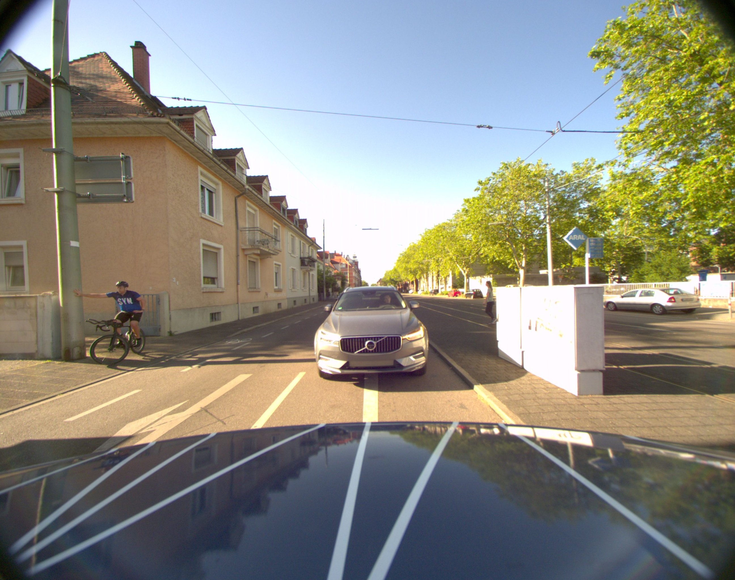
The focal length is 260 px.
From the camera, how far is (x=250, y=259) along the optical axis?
52.2 feet

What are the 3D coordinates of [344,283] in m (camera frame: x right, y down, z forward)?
(-6.82, -2.63, 70.63)

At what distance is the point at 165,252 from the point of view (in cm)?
923

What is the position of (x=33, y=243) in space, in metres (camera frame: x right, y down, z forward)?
(-11.96, -1.76, 9.21)

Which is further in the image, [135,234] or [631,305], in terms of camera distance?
[631,305]

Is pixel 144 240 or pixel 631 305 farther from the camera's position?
pixel 631 305

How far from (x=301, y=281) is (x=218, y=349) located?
19078 millimetres

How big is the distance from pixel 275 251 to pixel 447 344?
45.2 feet

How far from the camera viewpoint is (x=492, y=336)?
8.13 m

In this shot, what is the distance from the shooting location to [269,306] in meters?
18.3

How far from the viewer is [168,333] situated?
9.18 m

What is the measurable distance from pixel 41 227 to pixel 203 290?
17.6 feet

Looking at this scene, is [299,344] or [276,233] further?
[276,233]

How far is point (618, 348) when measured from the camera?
6188mm

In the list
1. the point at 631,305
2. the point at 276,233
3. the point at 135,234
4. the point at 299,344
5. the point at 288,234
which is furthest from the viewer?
the point at 288,234

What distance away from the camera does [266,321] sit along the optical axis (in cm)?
1454

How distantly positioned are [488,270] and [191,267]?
66.2 m

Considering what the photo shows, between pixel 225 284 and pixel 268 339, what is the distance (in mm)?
5337

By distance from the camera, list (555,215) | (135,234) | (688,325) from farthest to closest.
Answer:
1. (555,215)
2. (688,325)
3. (135,234)

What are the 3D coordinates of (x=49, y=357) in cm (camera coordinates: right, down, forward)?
(-719, 145, 581)

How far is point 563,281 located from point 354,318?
5067 centimetres

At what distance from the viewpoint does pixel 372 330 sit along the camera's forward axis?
164 inches

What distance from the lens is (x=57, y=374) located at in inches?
216
